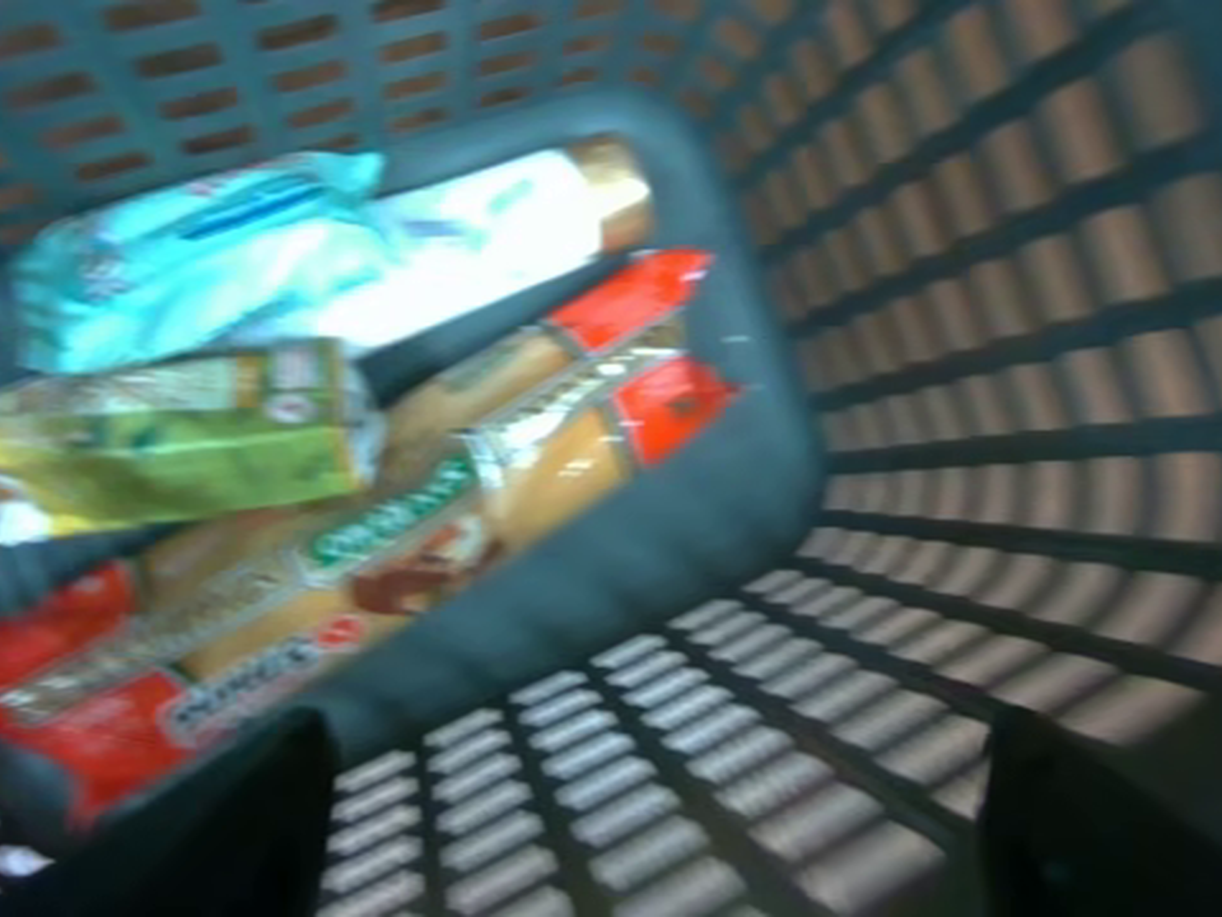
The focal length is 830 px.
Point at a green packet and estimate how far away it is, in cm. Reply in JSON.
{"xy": [212, 434], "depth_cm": 26.8}
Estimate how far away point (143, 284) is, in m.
0.280
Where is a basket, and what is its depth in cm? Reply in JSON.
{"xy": [1047, 497], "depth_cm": 27.2}
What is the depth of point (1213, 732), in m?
0.170
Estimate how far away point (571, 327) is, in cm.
34.7
